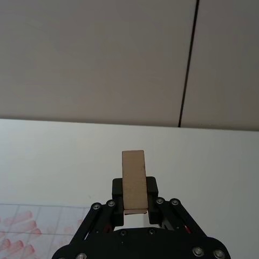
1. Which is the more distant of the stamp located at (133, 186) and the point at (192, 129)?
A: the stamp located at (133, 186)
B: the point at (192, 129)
B: the point at (192, 129)
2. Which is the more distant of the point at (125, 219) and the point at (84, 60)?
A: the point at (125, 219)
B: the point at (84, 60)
B: the point at (84, 60)
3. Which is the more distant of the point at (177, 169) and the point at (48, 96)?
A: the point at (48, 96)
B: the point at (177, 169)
A: the point at (48, 96)
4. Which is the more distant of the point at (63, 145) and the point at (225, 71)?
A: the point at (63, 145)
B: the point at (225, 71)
A: the point at (63, 145)
